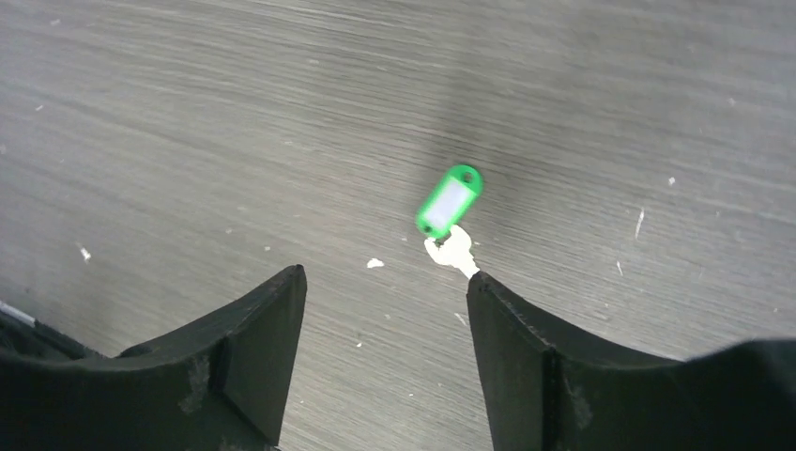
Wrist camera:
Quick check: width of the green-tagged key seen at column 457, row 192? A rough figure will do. 1in.
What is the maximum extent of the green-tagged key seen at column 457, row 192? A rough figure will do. 2in.
